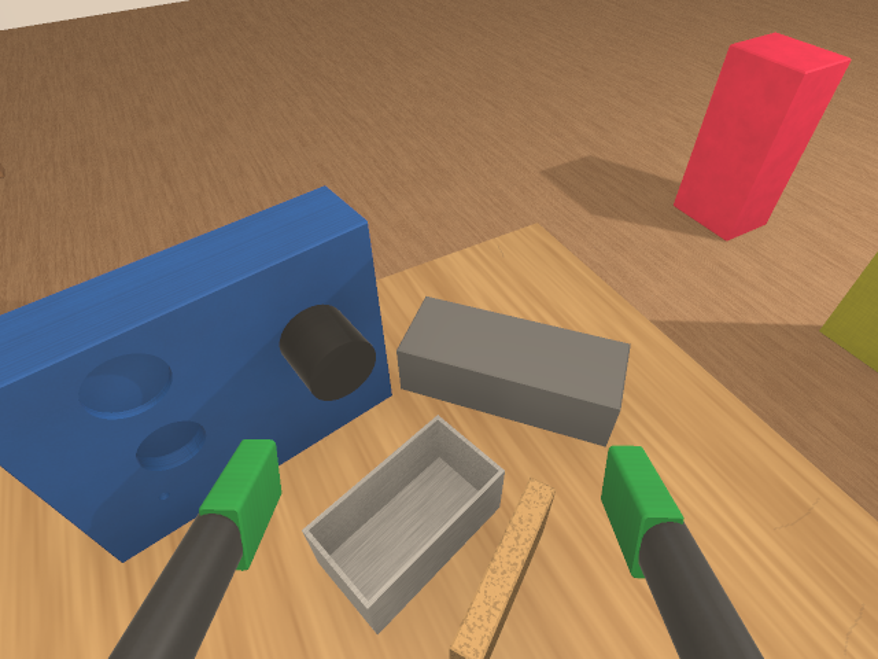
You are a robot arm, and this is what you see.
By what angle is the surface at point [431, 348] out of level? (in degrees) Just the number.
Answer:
0
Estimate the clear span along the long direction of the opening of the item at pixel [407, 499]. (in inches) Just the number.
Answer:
3
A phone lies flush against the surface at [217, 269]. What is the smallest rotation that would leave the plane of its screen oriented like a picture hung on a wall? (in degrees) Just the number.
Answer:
90
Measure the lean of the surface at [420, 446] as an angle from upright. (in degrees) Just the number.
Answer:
0
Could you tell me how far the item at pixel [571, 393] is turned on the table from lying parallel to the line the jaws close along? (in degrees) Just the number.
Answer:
19
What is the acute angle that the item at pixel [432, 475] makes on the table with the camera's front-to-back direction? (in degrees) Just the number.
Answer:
46
